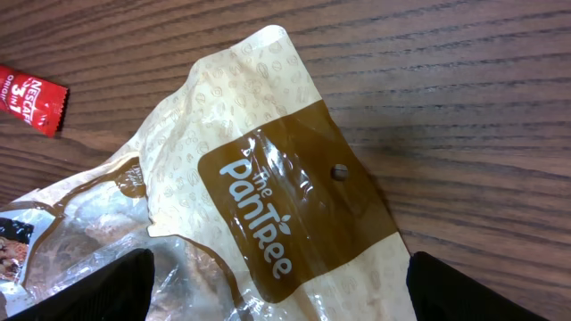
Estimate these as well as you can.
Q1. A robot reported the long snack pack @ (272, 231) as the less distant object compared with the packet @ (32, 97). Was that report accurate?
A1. Yes

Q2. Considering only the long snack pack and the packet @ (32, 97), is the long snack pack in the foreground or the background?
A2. The foreground

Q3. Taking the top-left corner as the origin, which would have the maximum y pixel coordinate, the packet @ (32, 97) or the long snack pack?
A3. The long snack pack

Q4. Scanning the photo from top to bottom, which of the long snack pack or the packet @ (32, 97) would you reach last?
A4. The long snack pack

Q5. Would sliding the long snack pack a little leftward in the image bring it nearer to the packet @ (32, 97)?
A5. Yes

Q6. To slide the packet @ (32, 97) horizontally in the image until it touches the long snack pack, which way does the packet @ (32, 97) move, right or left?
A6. Right

